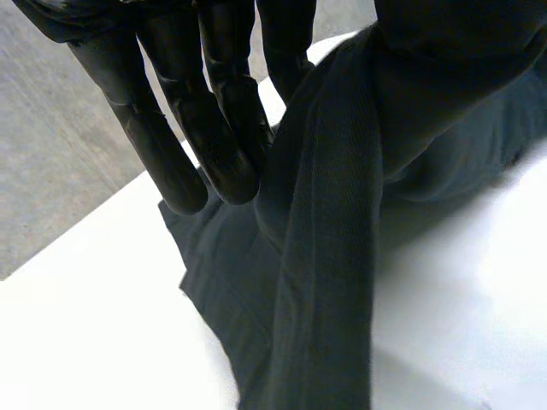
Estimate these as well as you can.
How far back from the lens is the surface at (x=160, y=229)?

It's about 51.5 cm away.

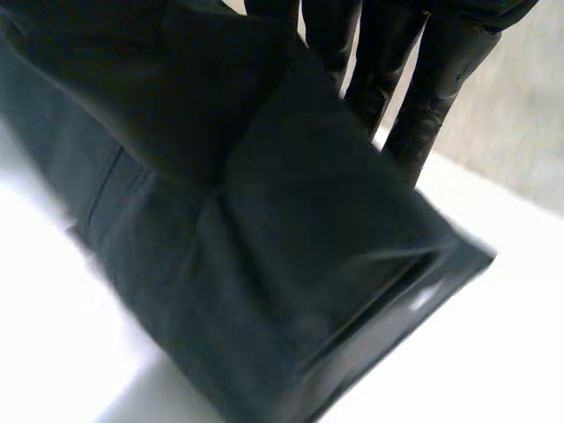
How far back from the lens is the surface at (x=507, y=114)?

It's about 58.8 cm away.

